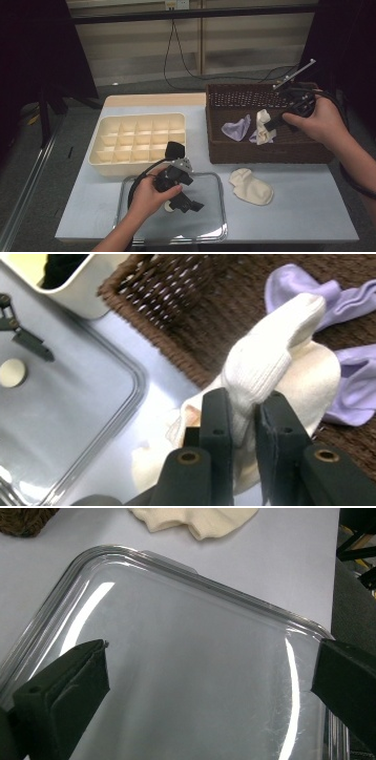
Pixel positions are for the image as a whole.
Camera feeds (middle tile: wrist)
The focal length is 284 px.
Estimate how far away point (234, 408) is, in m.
0.103
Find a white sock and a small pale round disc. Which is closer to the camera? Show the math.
White sock: pixel (274, 359), depth ≈ 9.6 cm
Small pale round disc: pixel (12, 372), depth ≈ 33.2 cm
Depths: 9.6 < 33.2
Closer: white sock
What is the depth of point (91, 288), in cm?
29.2
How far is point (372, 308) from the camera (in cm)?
28.1
